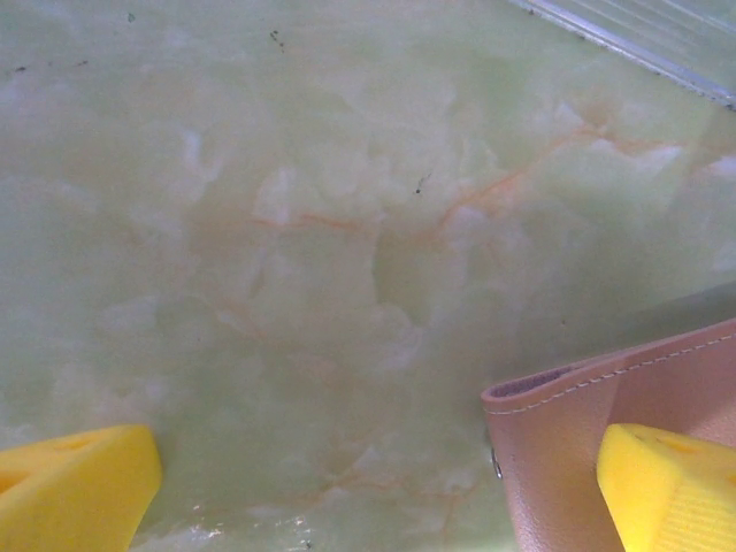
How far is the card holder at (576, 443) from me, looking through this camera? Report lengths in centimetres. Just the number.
9.3
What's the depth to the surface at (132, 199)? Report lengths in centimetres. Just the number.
9.1
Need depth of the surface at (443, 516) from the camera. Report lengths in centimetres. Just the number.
10.0
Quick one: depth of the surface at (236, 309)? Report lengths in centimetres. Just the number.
9.4
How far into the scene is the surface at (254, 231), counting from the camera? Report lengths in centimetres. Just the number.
9.4
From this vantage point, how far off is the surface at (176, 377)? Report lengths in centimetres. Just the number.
9.3
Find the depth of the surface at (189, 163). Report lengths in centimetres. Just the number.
9.2
